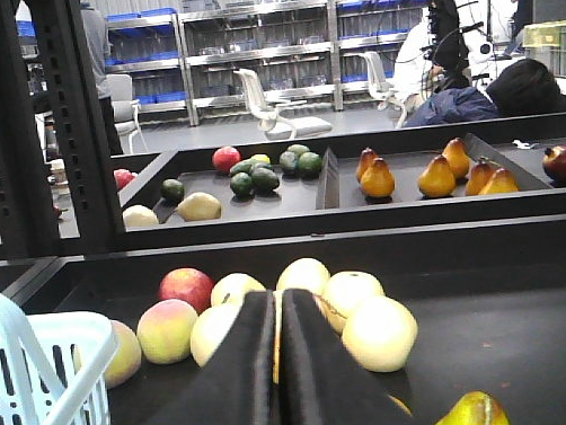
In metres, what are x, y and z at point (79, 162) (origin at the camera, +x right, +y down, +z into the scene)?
(-0.315, -0.077, 0.858)

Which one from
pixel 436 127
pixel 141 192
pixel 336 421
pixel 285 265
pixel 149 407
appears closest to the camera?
pixel 336 421

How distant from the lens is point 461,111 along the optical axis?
1.730 meters

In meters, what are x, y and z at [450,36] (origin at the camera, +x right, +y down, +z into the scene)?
(0.696, -0.733, 2.315)

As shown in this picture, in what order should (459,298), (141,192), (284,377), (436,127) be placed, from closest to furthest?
(284,377) → (459,298) → (141,192) → (436,127)

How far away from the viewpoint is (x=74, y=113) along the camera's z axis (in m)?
0.836

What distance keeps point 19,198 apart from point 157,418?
926 millimetres

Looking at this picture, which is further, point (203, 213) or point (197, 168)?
point (197, 168)

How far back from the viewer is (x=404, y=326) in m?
0.607

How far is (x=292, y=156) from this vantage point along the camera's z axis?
150.6 cm

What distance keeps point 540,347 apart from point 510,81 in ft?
4.167

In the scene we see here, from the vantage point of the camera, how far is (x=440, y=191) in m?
1.182

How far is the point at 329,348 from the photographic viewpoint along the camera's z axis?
9.2 centimetres

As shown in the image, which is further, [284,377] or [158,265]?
[158,265]

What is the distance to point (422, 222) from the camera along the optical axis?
949 millimetres

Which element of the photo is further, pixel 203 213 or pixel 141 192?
pixel 141 192

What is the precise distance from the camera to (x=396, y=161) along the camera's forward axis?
1537 mm

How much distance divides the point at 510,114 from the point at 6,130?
143.8 cm

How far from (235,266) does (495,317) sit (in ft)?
1.238

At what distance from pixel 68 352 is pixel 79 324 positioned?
2.9 cm

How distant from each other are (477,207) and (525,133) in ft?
2.556

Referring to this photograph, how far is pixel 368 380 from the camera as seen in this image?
0.084 metres

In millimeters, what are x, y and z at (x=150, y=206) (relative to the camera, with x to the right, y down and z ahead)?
(-314, -13, 1316)
